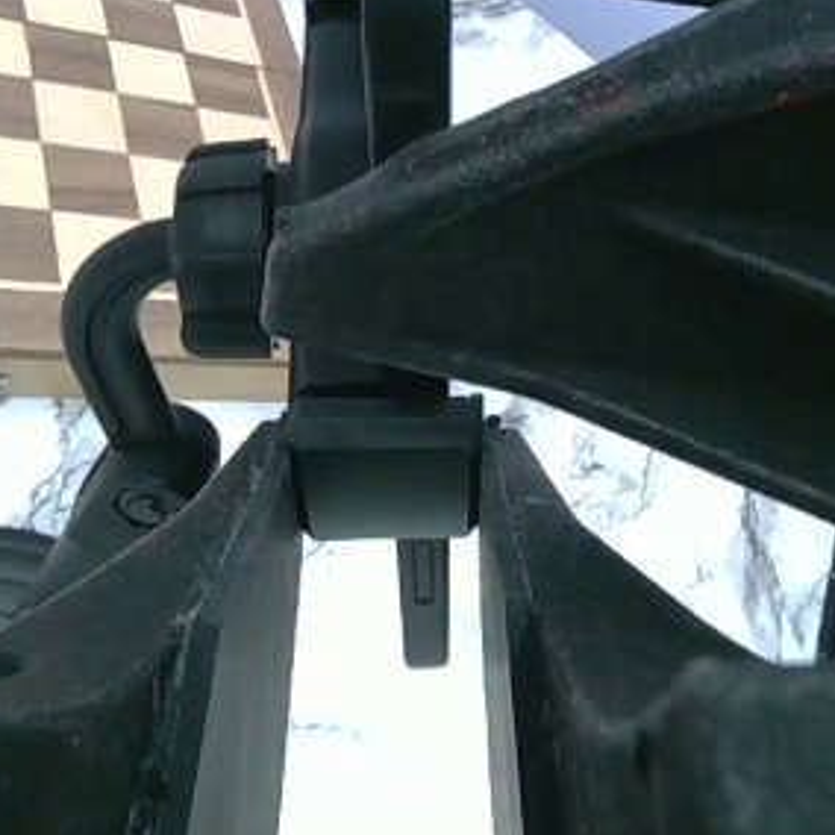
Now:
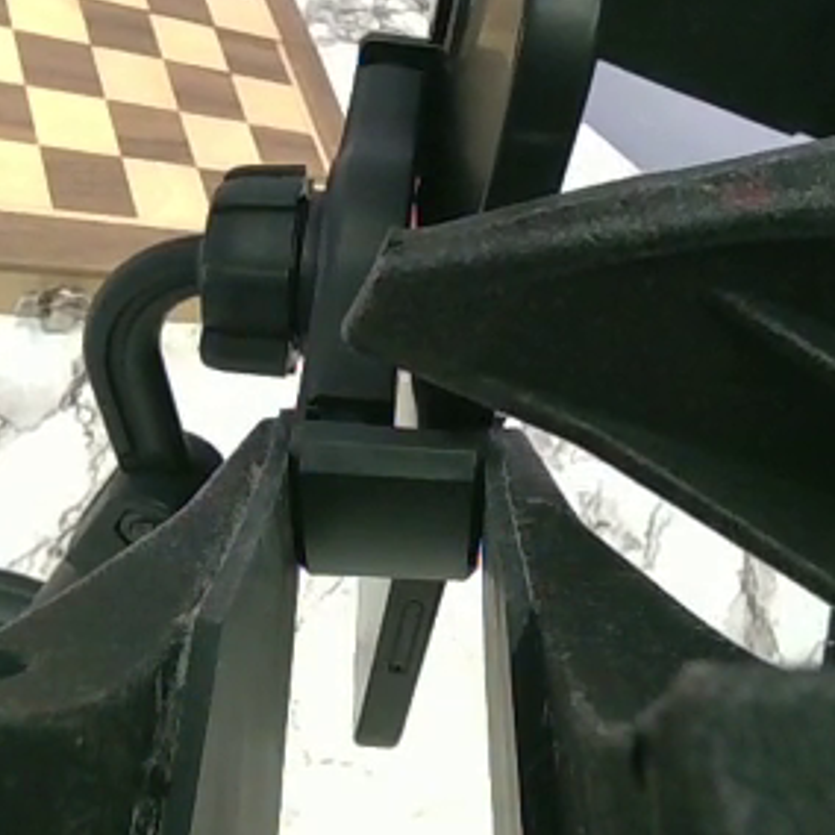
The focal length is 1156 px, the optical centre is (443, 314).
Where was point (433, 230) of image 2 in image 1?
moved
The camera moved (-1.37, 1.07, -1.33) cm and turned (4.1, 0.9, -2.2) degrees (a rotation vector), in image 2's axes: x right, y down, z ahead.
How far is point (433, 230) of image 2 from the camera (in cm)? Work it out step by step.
In image 1: it moved, so can't triangulate
Depth by eye ≈ 11.5 cm
